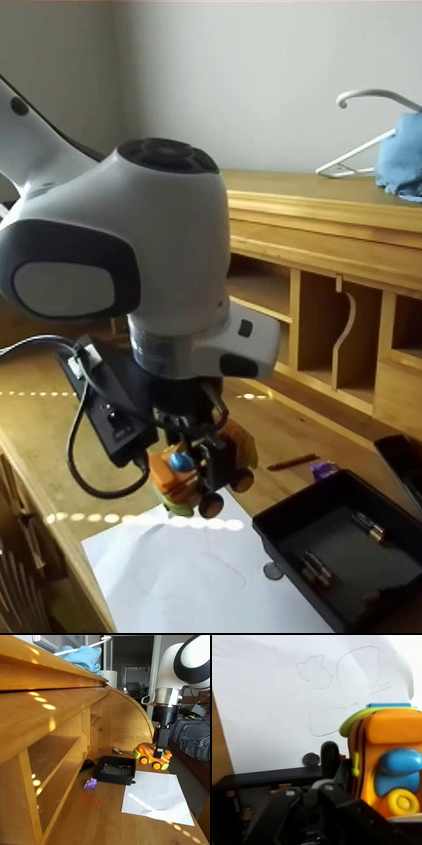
**Question:** Does pixel [306, 661] or the car at pixel [401, 726] sit farther from the camera?
**Answer:** pixel [306, 661]

**Question:** Please identify which of the box at pixel [273, 776] and pixel [325, 783] is nearest the camera.
**Answer:** pixel [325, 783]

**Question:** What's the camera depth reading for pixel [241, 772], in millimetres? Just the number.
**Answer:** 324

**Question:** does the camera sit more than 520 millimeters from pixel [233, 795]
Reply YES or NO.
**Answer:** NO.

**Question:** Say whether pixel [315, 646] is located less than 140 millimeters from the camera that shot this. Reply YES or NO.
**Answer:** NO.

**Question:** Range to pixel [364, 681], in millimetres? Just the number.
**Answer:** 280

**Question:** How far from the camera would you say pixel [339, 662] is, in millimetres? Just the number.
**Answer:** 270

